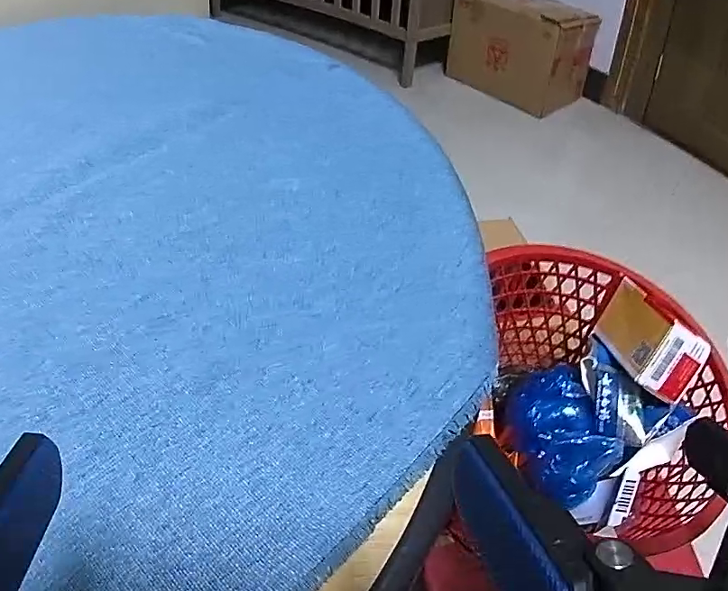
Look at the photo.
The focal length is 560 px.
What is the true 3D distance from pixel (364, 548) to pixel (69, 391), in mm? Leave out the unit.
144

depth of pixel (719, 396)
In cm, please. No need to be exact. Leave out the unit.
34

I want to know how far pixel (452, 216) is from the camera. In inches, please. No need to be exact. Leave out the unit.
14

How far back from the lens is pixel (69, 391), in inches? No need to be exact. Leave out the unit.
9

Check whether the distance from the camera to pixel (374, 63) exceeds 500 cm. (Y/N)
N

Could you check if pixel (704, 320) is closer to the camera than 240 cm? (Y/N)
Y

